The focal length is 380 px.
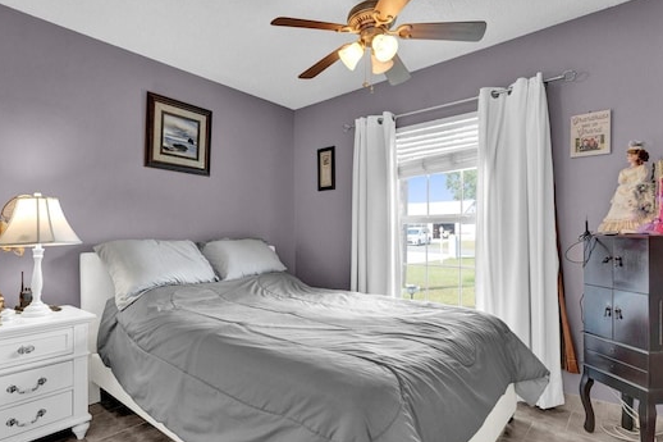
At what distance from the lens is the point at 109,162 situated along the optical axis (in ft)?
8.96

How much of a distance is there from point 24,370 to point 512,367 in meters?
2.47

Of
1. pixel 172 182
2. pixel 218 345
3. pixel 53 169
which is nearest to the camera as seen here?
pixel 218 345

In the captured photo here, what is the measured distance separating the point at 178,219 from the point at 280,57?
5.06 feet

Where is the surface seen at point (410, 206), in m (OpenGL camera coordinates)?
(0.70, 0.12, -3.52)

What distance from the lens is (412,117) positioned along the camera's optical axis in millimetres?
3383

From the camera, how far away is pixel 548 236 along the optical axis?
260 centimetres

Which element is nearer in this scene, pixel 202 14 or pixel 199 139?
pixel 202 14

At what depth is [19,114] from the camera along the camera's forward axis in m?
2.31

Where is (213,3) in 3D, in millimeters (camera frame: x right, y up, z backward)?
(-718, 1306, -2332)

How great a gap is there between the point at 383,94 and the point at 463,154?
0.95 meters

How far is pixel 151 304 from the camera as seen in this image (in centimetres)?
212

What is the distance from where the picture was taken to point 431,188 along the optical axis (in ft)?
11.1

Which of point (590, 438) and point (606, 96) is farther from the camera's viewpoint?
point (606, 96)

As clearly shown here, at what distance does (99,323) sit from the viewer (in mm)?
2434

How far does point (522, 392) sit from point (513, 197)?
4.17 ft

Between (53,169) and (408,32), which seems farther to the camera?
(53,169)

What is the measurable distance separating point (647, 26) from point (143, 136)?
339 centimetres

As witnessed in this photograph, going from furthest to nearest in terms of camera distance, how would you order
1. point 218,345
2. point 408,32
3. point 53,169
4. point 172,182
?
1. point 172,182
2. point 53,169
3. point 408,32
4. point 218,345

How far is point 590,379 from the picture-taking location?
2188mm

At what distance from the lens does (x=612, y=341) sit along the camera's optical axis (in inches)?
80.6

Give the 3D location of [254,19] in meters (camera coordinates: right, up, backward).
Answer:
(-0.51, 1.30, -2.52)

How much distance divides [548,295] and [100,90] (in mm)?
3380
